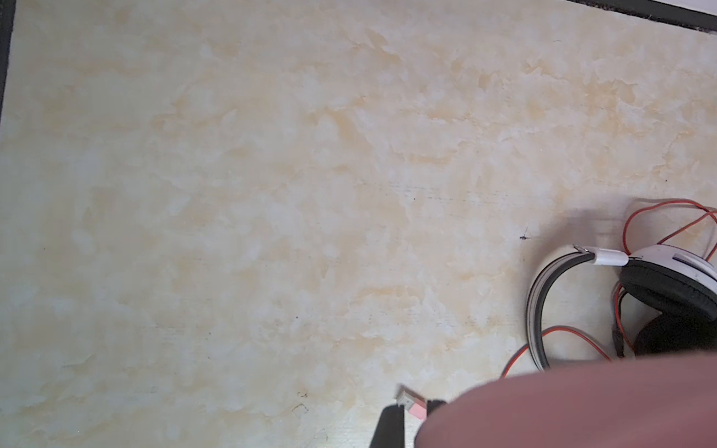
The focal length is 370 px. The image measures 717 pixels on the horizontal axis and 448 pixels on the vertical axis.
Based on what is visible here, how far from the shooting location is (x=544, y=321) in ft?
1.375

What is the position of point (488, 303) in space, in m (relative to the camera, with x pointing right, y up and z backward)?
(0.154, -0.086, -0.416)

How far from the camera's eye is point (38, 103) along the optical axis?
1.292 feet

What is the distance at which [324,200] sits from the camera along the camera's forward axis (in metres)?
0.408

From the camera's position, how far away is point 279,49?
411 millimetres

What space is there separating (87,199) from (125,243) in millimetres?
51

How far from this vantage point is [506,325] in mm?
417

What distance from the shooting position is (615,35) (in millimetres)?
442

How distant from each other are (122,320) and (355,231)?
23.4 cm

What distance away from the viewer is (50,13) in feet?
1.305

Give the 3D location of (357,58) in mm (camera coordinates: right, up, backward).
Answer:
(3, 174, -417)

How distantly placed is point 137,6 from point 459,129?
0.354 meters

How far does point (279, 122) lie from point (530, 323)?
13.63 inches

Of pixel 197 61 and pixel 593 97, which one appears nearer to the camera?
pixel 197 61

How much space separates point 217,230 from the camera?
40.0 centimetres

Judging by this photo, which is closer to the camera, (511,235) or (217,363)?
(217,363)

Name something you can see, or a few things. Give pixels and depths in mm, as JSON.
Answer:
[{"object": "white-and-black headset", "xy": [679, 274], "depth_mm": 340}]
